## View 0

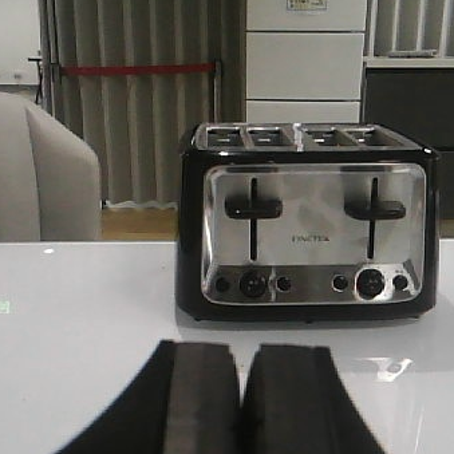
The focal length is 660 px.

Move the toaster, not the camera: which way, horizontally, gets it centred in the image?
left
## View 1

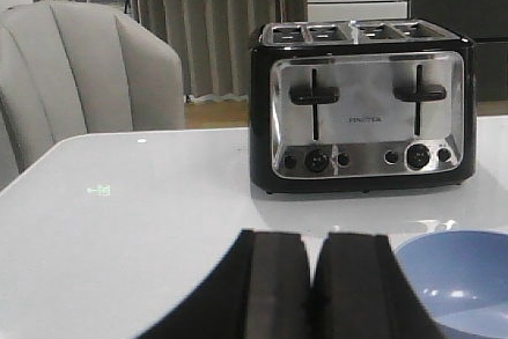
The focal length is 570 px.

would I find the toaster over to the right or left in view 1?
right
